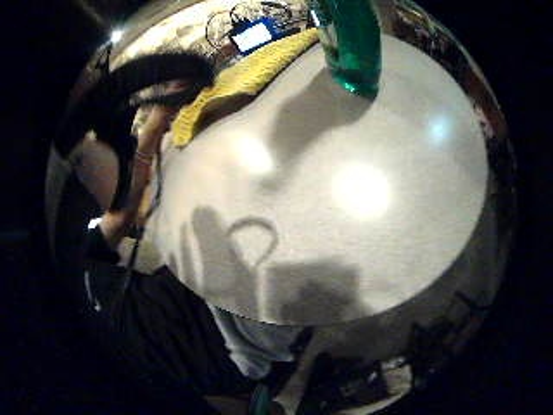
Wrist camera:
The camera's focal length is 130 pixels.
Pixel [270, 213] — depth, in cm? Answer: 8.3 cm
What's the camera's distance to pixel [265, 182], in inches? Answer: 3.6 in
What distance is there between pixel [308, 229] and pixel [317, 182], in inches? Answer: 1.1 in
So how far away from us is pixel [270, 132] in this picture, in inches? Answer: 4.2 in
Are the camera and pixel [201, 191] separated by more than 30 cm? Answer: Nope
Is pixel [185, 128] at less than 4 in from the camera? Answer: Nope
